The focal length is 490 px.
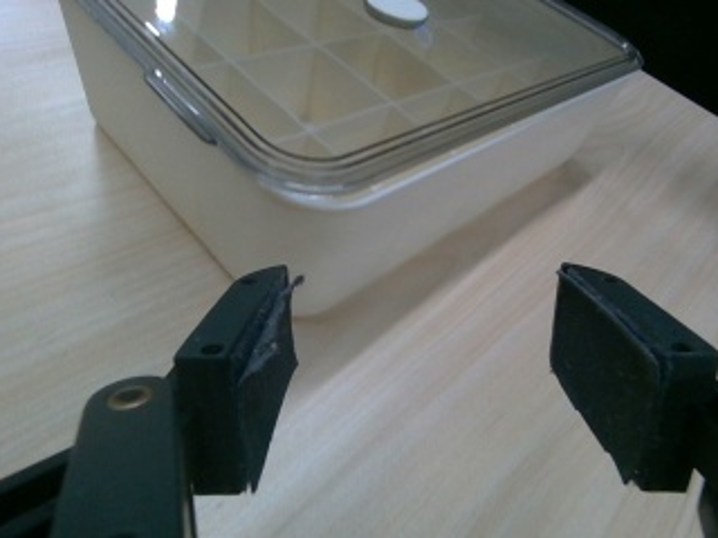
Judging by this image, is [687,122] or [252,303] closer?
[252,303]

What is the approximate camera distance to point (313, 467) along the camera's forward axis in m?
0.18

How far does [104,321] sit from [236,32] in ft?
0.66

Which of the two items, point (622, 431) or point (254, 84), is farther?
point (254, 84)

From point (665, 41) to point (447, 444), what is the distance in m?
0.57

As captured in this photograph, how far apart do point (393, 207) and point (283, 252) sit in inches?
1.72

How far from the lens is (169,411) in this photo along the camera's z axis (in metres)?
0.07

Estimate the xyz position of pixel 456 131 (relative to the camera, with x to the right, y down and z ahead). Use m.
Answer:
(0.038, -0.054, 0.189)

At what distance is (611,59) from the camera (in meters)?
0.28

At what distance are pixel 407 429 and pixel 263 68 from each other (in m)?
0.20

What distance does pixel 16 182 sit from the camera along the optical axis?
0.23m

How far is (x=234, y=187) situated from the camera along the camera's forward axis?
176 mm

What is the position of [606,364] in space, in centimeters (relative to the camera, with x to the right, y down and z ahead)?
(4.2, 1.6, 8.0)

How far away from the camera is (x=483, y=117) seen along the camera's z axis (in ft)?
0.66

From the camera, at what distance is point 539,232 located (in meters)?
0.30

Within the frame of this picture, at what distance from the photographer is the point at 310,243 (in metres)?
0.17

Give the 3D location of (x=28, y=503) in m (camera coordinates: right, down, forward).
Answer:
(-0.041, 0.029, 0.061)

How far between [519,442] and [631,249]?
0.17 m

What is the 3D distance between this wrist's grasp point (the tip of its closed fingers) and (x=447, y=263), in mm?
154

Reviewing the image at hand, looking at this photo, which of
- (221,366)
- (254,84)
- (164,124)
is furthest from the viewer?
(254,84)

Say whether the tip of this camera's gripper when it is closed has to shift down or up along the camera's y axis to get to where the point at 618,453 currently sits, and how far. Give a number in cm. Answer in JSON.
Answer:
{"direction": "down", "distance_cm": 2.3}

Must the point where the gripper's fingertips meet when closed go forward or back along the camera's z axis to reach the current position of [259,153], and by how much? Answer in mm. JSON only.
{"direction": "forward", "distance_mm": 40}

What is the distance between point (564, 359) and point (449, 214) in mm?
152

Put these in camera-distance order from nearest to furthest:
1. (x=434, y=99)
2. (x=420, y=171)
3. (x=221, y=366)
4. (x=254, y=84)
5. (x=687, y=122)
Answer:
(x=221, y=366) → (x=420, y=171) → (x=254, y=84) → (x=434, y=99) → (x=687, y=122)

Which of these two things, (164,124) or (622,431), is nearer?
(622,431)

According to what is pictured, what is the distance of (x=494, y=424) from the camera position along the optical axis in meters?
0.21

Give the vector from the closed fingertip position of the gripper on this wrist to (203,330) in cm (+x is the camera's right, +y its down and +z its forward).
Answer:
(-3.8, 0.2, -3.5)
